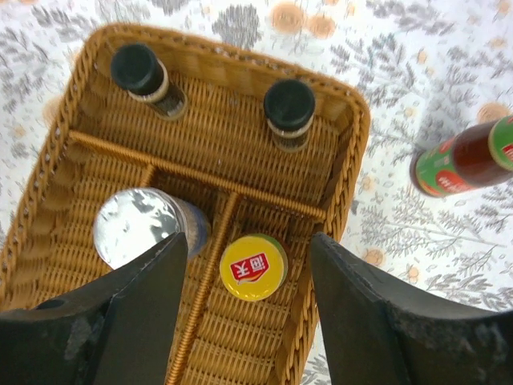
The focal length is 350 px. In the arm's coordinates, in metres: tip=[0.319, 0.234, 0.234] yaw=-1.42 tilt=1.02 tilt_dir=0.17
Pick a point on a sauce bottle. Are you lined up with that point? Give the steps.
Sauce bottle: at (506, 146)
Spot straight below the gripper: (249, 240)
Gap right in the picture ≈ 0.179 m
Gap up in the picture ≈ 0.065 m
Picture right, in the arm's axes = (cos(yaw), sin(yaw)) = (cos(-1.42), sin(-1.42)) = (0.150, -0.989)
Picture up, in the arm's axes = (-sin(yaw), cos(yaw)) = (0.989, 0.150)
Move = gap right × picture right + gap up × picture up = 0.179 × (0.150, -0.989) + 0.065 × (0.989, 0.150) = (0.091, -0.167) m
Goal = tip + move = (0.319, 0.234) + (0.091, -0.167) = (0.410, 0.067) m
Distance to move = √(0.091² + (-0.167)²) = 0.190 m
Lined up (within 0.02 m)? 0.190 ≥ 0.02, so no
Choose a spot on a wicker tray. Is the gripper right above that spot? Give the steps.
Wicker tray: at (206, 156)
Spot straight below the gripper: (249, 240)
Gap right in the picture ≈ -0.055 m
Gap up in the picture ≈ 0.093 m
Picture right, in the arm's axes = (cos(yaw), sin(yaw)) = (cos(-1.42), sin(-1.42)) = (0.150, -0.989)
Picture up, in the arm's axes = (-sin(yaw), cos(yaw)) = (0.989, 0.150)
Move = gap right × picture right + gap up × picture up = -0.055 × (0.150, -0.989) + 0.093 × (0.989, 0.150) = (0.084, 0.068) m
Goal = tip + move = (0.319, 0.234) + (0.084, 0.068) = (0.403, 0.302) m
Distance to move = √(0.084² + 0.068²) = 0.108 m
Lined up (within 0.02 m)? 0.108 ≥ 0.02, so no
